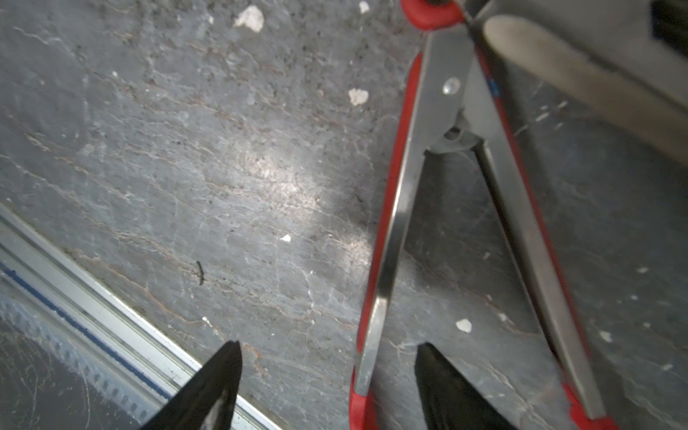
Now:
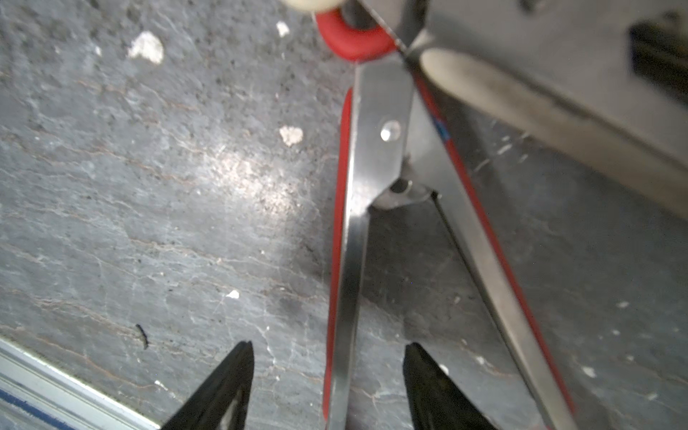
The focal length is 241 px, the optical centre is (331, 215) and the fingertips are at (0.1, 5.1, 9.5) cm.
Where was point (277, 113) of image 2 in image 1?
[349, 77]
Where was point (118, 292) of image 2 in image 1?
[186, 230]
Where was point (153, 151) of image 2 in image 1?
[240, 105]
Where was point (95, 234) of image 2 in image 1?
[177, 176]
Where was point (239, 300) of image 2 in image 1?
[290, 243]
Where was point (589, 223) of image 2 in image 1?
[615, 189]
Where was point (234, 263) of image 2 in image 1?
[291, 209]
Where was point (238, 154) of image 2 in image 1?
[311, 111]
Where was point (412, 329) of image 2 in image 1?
[442, 281]
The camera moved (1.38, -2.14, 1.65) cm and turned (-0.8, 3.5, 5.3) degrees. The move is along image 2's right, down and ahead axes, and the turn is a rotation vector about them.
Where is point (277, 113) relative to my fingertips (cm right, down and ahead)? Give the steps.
In image 1: (349, 77)
Lens distortion: small
With the camera's turn undone = (349, 77) rotated by (0.8, -3.5, -5.3) degrees = (321, 72)
Shift in x = 321 − 277 = 44 px
Pixels from centre = 321 − 331 = -10 px
Depth = (focal length × move right − pixels from centre × move ahead) ÷ shift = (241 × 1.38 − (-10) × 1.65) ÷ 44 = (332.58 − (-16.5)) ÷ 44 = 349.08 ÷ 44 = 7.9 cm
Right of the camera ≈ -1.8 cm
Down from the camera ≈ -3.1 cm
From the fingertips = (right, down, depth) − fingertips = (-1.8, -3.1, 7.9) − (0.1, 5.1, 9.5) = (-1.9, -8.2, -1.6) cm
Between the fingers? no
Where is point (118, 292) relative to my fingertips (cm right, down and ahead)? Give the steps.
In image 1: (186, 230)
Lens distortion: small
With the camera's turn undone = (186, 230) rotated by (0.8, -3.5, -5.3) degrees = (167, 242)
Shift in y = 242 − 292 = -50 px
Pixels from centre = 242 − 215 = 27 px
Depth = (focal length × move down − pixels from centre × move ahead) ÷ shift = (241 × (-2.14) − 27 × 1.65) ÷ (-50) = (-515.74 − 44.55) ÷ (-50) = -560.29 ÷ (-50) = 11.2 cm
Right of the camera ≈ -9.9 cm
Down from the camera ≈ 3.4 cm
From the fingertips = (right, down, depth) − fingertips = (-9.9, 3.4, 11.2) − (0.1, 5.1, 9.5) = (-10.0, -1.7, 1.7) cm
Between the fingers? no
